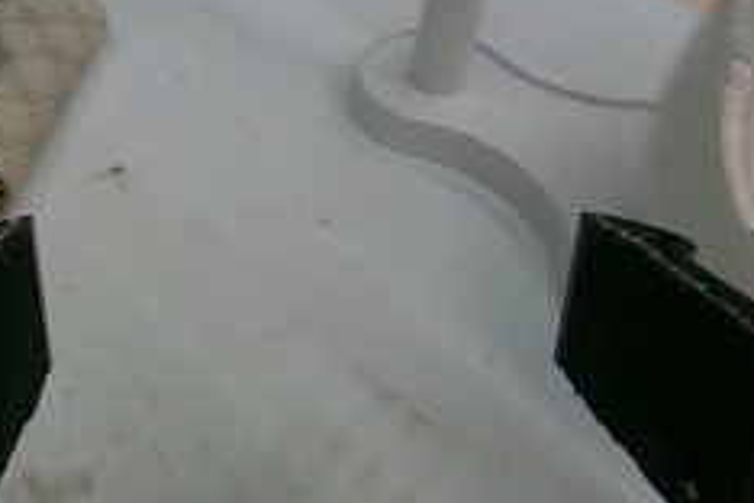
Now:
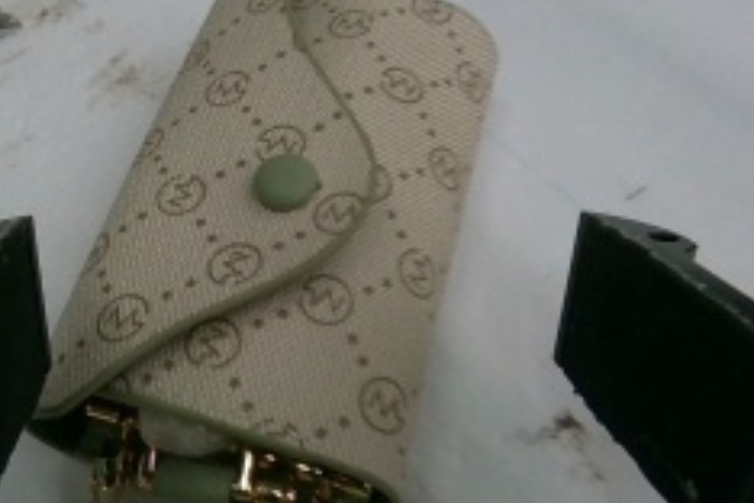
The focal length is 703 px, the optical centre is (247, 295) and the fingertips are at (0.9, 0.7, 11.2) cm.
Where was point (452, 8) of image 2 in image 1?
out of view
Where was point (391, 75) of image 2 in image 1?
[26, 14]
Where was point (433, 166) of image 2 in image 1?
[44, 53]
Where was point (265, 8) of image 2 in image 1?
out of view
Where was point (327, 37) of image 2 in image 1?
out of view
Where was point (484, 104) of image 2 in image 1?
[92, 33]
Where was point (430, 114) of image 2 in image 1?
[46, 30]
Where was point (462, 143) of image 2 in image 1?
[67, 44]
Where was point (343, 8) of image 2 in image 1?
out of view
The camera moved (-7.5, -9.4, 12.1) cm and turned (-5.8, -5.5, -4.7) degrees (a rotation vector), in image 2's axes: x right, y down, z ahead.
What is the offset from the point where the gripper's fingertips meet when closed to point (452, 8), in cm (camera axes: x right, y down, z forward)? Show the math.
In image 1: out of view, so can't triangulate
Depth ~ 14.5 cm
Right of the camera = (x - centre x) * depth / focal length = (452 - 247) * 14.5 / 703 = 4.2 cm
Down from the camera = (y - centre y) * depth / focal length = (8 - 295) * 14.5 / 703 = -5.9 cm
From the fingertips = (right, down, depth) - fingertips = (4.2, -5.9, 14.5) - (0.9, 0.7, 11.2) = (3.3, -6.6, 3.3) cm
Between the fingers? no
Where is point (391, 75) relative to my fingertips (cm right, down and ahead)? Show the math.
In image 1: (26, 14)
Lens distortion: small
With the camera's turn undone = (26, 14) rotated by (5.8, 5.5, 4.7) degrees = (116, -79)
Disparity in x = 116 - 391 = -275 px
Pixels from centre = 116 - 247 = -131 px
Depth = (focal length * move right - pixels from centre * move ahead) / disparity = (703 * (-7.5) - (-131) * 12.1) / (-275) = (-5272.5 - (-1585.1)) / (-275) = -3687.4 / (-275) = 13.4 cm
Right of the camera = (x - centre x) * depth / focal length = (391 - 247) * 13.4 / 703 = 2.7 cm
Down from the camera = (y - centre y) * depth / focal length = (75 - 295) * 13.4 / 703 = -4.2 cm
From the fingertips = (right, down, depth) - fingertips = (2.7, -4.2, 13.4) - (0.9, 0.7, 11.2) = (1.8, -4.9, 2.2) cm
Between the fingers? no
